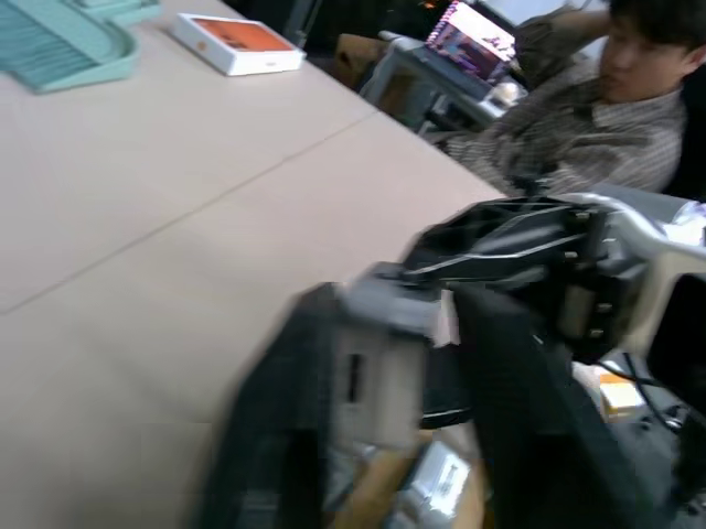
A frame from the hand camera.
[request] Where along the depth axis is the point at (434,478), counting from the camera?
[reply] About 20.1cm
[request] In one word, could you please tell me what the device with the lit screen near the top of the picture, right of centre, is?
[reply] Laptop
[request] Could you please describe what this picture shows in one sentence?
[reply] A tilted, slightly blurry view past a black gripper shows a pale tabletop with a teal plastic item and a white and orange box on it, while a person in a checked shirt sits nearby beside a lit screen.
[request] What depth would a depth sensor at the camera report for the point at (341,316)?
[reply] About 9.5cm
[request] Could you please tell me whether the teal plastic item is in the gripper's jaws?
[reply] No, the teal plastic item is resting on the table.
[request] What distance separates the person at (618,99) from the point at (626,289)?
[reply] About 94.7cm
